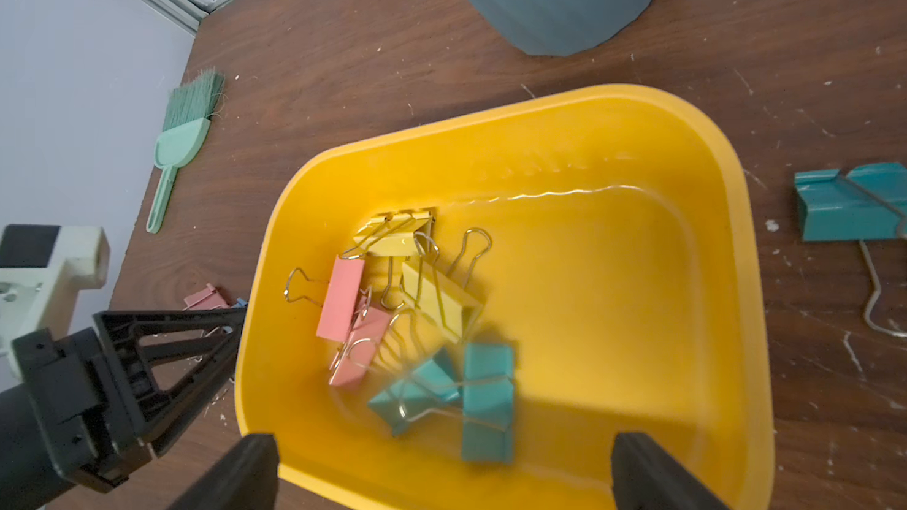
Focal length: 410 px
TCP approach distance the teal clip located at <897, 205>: 7.4 cm
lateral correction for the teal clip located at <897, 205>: right
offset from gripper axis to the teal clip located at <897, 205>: 16.8 cm to the right; 2.8 cm up
